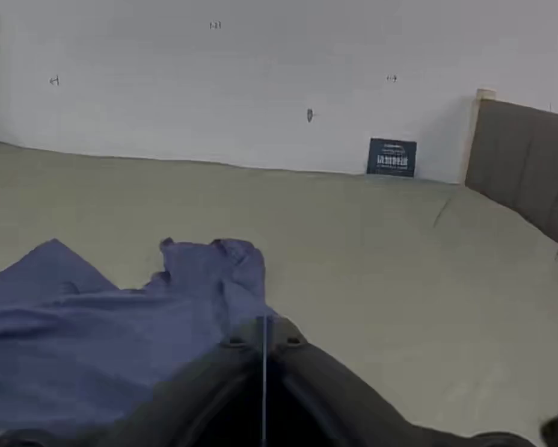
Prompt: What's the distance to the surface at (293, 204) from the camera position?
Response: About 0.843 m from the camera.

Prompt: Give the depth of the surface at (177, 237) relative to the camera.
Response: I'd estimate 0.635 m.

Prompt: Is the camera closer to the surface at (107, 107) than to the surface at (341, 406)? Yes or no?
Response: No

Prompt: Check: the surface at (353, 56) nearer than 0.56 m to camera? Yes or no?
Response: No

